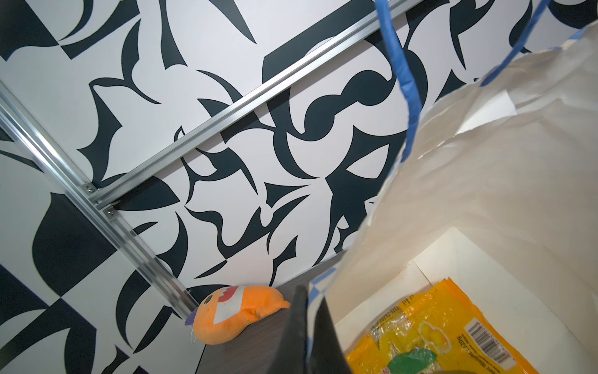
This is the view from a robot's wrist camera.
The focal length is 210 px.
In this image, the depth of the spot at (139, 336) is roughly 45.1 cm.
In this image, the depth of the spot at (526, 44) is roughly 47.5 cm.
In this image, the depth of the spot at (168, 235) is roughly 52.7 cm.
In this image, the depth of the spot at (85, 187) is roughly 45.9 cm.
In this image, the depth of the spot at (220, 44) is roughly 42.3 cm.
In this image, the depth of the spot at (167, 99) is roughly 44.2 cm.
